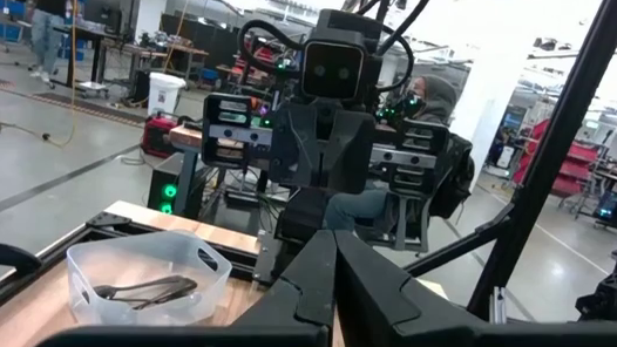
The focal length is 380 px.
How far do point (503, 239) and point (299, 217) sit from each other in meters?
0.355

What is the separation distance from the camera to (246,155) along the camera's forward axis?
298 mm

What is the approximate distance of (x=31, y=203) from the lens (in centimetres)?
237.9

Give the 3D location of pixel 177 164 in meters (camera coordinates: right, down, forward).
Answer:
(-0.785, -0.053, 2.263)

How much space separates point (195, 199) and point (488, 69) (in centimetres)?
409.8

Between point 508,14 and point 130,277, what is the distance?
518.1 centimetres

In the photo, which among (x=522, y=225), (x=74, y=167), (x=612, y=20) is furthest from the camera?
(x=74, y=167)

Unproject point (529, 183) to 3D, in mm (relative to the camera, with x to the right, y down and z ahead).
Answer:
(367, 17, 633)

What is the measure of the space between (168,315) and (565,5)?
5.373m

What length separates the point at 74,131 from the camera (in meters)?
3.905

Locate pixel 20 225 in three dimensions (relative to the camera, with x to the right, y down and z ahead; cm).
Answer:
(-165.4, 29.9, 211.8)

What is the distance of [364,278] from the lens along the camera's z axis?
75 mm

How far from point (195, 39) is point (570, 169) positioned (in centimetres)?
541.8

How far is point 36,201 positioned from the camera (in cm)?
242.7

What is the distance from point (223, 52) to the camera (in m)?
5.023

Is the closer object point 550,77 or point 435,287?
point 435,287

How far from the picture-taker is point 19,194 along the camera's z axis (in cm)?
245.0

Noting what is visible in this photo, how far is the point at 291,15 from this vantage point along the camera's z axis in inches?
190.76

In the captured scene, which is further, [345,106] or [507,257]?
[507,257]

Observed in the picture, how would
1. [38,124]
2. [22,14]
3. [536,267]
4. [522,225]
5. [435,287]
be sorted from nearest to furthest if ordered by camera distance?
[522,225], [435,287], [536,267], [38,124], [22,14]

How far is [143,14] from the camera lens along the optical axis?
196.33 inches

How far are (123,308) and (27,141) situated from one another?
146.26 inches
